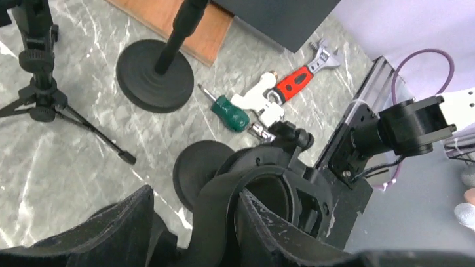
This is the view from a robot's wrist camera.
**which way should the gripper go, right or left, to give the screwdriver at pixel (232,115) more room?**
left

**Please say whether the screwdriver at pixel (232,115) appears left or right of the wooden board at pixel (153,12) in the photo.**
right

**To bring the wooden board at pixel (153,12) over to the screwdriver at pixel (232,115), does the robot need to move it down or up in the image?**
down

**In the direction the gripper is pointing, would moving 10 centimetres take the fingertips beyond the wooden board at pixel (153,12)? Return a boolean.**
False

